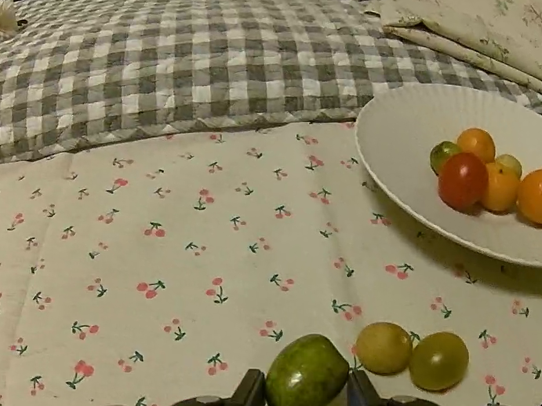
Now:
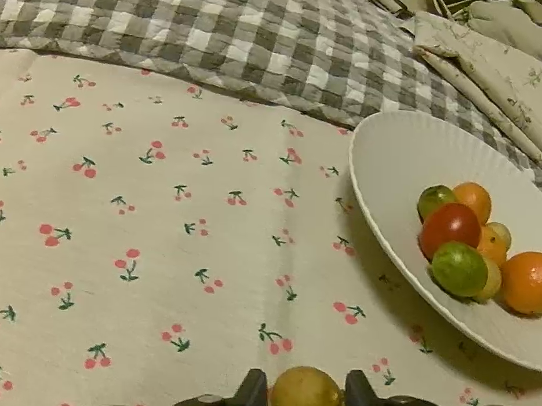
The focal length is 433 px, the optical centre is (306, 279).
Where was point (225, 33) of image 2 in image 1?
[221, 80]
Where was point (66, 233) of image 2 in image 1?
[160, 284]
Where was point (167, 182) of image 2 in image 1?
[223, 218]
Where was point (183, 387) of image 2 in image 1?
hidden
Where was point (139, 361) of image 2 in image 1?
[248, 357]
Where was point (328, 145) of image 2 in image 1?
[342, 141]
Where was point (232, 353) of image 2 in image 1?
[317, 330]
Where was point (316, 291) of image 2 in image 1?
[368, 262]
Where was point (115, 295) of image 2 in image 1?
[214, 316]
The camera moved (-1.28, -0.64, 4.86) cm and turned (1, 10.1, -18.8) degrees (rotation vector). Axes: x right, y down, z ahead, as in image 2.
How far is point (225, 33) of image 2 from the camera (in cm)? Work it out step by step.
Same point in image 1: (221, 80)
Lens distortion: too large to triangulate
Estimated depth ≈ 27.3 cm
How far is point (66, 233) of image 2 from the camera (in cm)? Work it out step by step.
Same point in image 1: (160, 284)
Lens distortion: too large to triangulate
Estimated depth ≈ 18.0 cm
